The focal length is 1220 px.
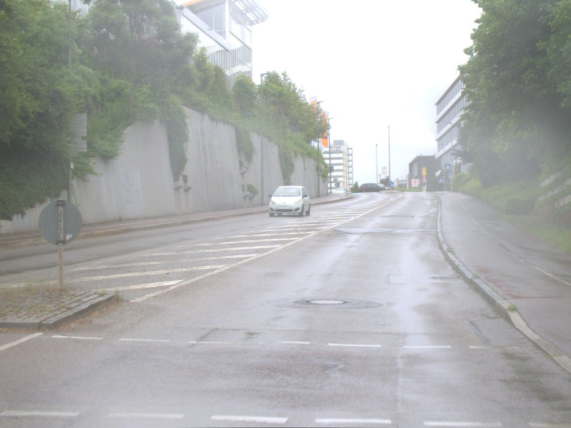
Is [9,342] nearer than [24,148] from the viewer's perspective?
Yes

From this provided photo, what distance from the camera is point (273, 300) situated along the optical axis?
1655cm

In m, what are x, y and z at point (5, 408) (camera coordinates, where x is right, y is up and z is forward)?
(-1.98, -1.36, 8.60)

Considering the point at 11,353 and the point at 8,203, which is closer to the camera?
the point at 11,353

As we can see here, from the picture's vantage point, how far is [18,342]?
1196 centimetres

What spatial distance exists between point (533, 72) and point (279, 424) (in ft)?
114

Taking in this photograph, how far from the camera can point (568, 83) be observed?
4007cm

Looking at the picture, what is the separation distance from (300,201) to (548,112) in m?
19.5

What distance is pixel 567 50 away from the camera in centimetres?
3720

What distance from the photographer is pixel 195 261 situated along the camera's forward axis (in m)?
25.5

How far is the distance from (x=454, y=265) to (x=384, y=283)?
5.08 metres

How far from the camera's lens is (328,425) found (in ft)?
26.2

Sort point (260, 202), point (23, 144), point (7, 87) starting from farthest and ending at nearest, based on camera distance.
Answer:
point (260, 202) → point (23, 144) → point (7, 87)

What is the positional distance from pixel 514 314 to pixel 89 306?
5.04m

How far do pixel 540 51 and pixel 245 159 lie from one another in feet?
102

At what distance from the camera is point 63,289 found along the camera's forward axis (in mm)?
16291

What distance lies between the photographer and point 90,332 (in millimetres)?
12983

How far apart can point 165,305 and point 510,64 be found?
28.1m

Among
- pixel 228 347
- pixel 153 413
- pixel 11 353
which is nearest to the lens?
pixel 153 413

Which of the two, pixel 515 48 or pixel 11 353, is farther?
pixel 515 48

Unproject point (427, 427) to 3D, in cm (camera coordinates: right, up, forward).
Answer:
(94, -140, 809)

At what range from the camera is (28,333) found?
12742mm

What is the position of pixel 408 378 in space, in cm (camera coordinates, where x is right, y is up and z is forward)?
(102, -136, 1021)
